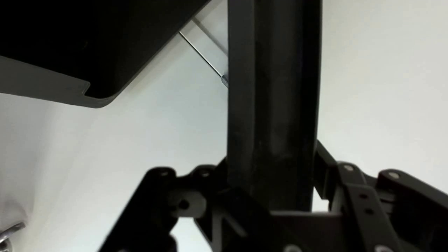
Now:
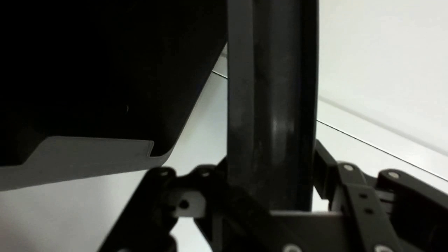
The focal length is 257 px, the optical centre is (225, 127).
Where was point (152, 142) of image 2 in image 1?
[88, 83]
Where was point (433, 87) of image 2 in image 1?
[368, 122]
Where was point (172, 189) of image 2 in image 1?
on the gripper
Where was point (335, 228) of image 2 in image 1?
on the gripper
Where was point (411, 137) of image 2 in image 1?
hidden
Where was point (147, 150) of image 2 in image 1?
[82, 88]
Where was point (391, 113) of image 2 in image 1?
[324, 133]
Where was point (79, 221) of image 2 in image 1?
[16, 134]
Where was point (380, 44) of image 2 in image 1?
[340, 66]
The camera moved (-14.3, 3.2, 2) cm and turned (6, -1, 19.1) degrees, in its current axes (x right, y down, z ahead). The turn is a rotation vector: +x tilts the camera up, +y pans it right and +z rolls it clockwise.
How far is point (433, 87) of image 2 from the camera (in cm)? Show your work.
In image 1: (368, 122)
Lens distortion: small
Corrected for the turn = (368, 122) rotated by (-6, 1, -19.1) degrees = (368, 101)
Parallax in x = 368 − 433 = -65 px
Pixels from centre = 368 − 225 = 143 px
Depth = (focal length × move right − pixels from centre × move ahead) ÷ parallax = (257 × (-14.3) − 143 × 2) ÷ (-65) = (-3675.1 − 286) ÷ (-65) = -3961.1 ÷ (-65) = 60.9 cm
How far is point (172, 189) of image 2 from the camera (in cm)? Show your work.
In image 1: it moves with the camera, so can't triangulate
Estimated depth ≈ 10.8 cm
